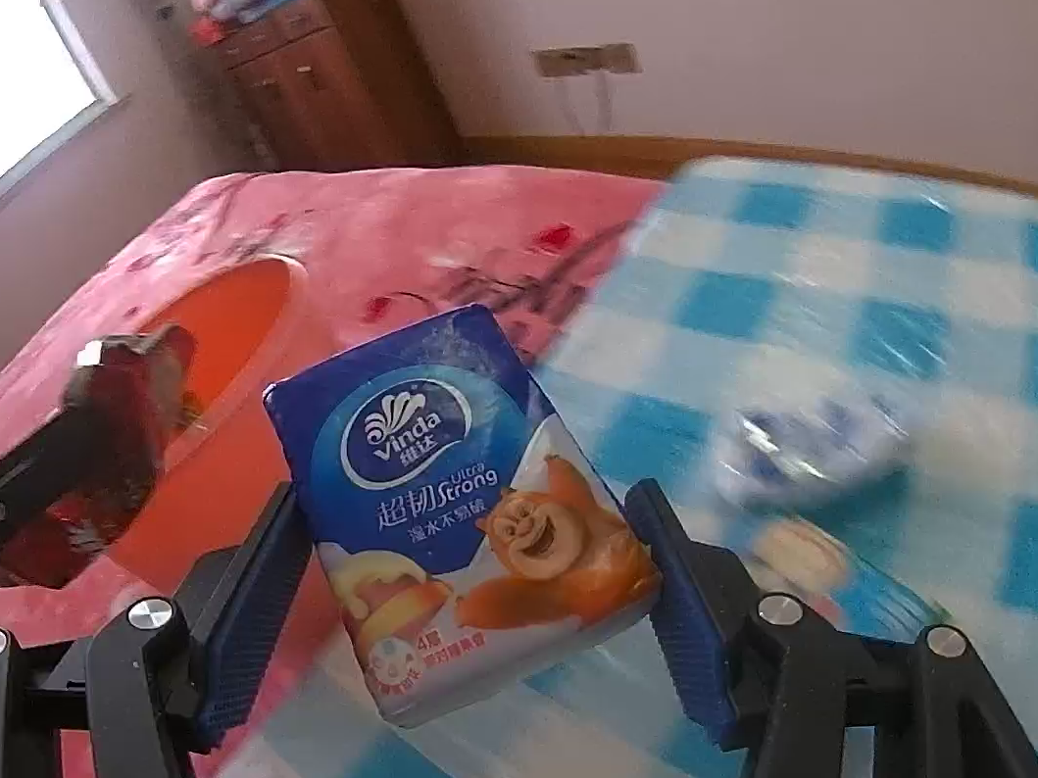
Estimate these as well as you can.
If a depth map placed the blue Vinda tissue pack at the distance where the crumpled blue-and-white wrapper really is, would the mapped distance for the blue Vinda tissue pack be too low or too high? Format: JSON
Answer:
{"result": "too high"}
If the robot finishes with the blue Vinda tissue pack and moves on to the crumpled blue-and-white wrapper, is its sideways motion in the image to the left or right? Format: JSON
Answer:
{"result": "right"}
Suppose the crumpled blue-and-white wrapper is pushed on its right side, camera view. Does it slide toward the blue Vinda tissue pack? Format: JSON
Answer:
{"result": "yes"}
